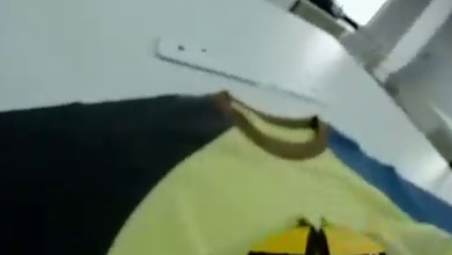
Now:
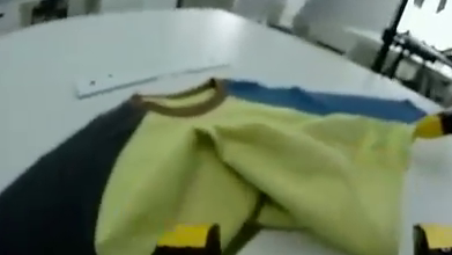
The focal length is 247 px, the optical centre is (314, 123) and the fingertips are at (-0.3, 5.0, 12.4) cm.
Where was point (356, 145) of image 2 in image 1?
out of view
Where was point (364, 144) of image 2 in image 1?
out of view
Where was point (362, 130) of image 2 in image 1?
[446, 249]
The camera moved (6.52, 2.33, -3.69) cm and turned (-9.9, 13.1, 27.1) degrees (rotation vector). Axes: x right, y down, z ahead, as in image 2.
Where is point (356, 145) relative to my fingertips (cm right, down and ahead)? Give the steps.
Same point in image 1: out of view, so can't triangulate
Depth ≈ 29.6 cm
Right of the camera = (x − centre x) × depth ÷ focal length = (356 − 314) × 29.6 ÷ 247 = 5.0 cm
Down from the camera = (y − centre y) × depth ÷ focal length = (145 − 123) × 29.6 ÷ 247 = 2.6 cm
Offset = (right, down, depth) − fingertips = (5.0, 2.6, 29.6) − (-0.3, 5.0, 12.4) = (5.3, -2.4, 17.2) cm
If I closed now, would that point be between the fingertips? no
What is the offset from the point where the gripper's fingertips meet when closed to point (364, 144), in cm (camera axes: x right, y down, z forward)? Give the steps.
Same point in image 1: out of view, so can't triangulate
Depth ≈ 30.0 cm
Right of the camera = (x − centre x) × depth ÷ focal length = (364 − 314) × 30.0 ÷ 247 = 6.1 cm
Down from the camera = (y − centre y) × depth ÷ focal length = (144 − 123) × 30.0 ÷ 247 = 2.6 cm
Offset = (right, down, depth) − fingertips = (6.1, 2.6, 30.0) − (-0.3, 5.0, 12.4) = (6.4, -2.4, 17.6) cm
If I closed now, would that point be between the fingertips? no
